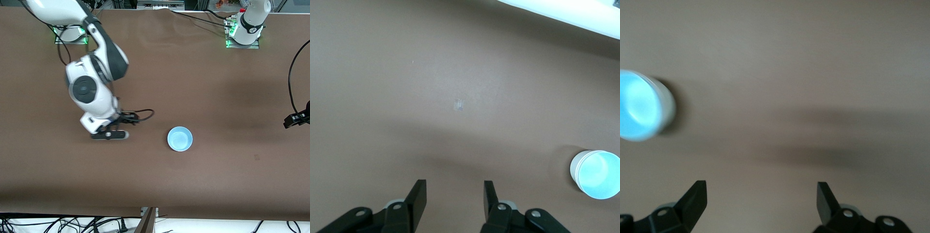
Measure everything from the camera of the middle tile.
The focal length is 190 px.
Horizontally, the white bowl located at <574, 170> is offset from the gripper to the right.
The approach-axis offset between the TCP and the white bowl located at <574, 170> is 32 cm.
